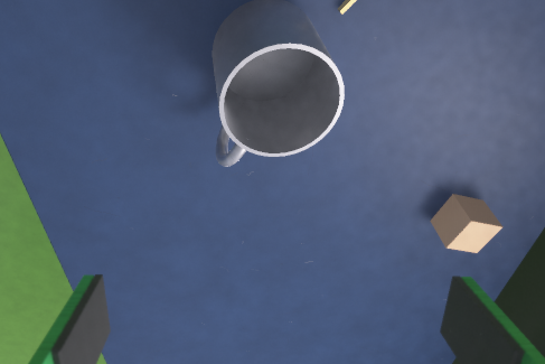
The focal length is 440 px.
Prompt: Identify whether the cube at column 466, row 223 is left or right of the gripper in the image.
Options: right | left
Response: right

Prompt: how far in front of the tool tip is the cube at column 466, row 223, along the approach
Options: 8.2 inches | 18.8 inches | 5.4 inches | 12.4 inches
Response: 12.4 inches

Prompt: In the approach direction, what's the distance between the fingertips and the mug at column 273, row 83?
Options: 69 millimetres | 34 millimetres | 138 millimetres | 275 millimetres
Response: 275 millimetres

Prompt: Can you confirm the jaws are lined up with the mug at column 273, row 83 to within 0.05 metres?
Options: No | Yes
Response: Yes

